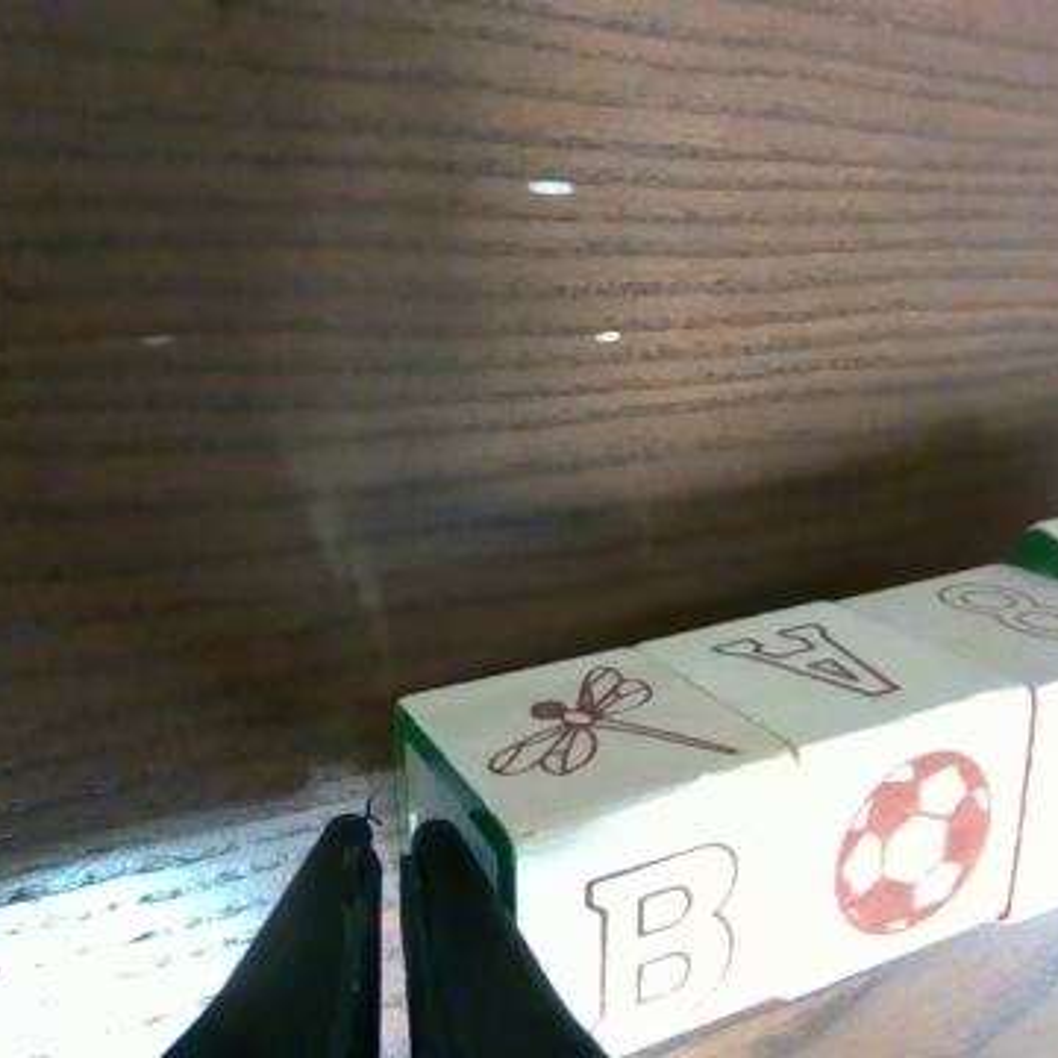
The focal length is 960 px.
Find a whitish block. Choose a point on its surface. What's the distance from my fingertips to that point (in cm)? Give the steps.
Where the fingertips would meet: at (385, 869), depth ≈ 9.5 cm
Whitish block: at (900, 721), depth ≈ 9.5 cm
Ahead = object depth - fingertip depth = 9.5 - 9.5 = 0.0 cm
Right of the fingertips ≈ 5.2 cm
Down from the fingertips ≈ -1.5 cm
Straight-line distance = √(ahead² + right² + down²) = √(0.0² + 5.2² + (-1.5)²) = 5.4 cm
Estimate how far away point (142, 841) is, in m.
0.10
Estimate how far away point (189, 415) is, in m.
0.09
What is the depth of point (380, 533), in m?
0.10
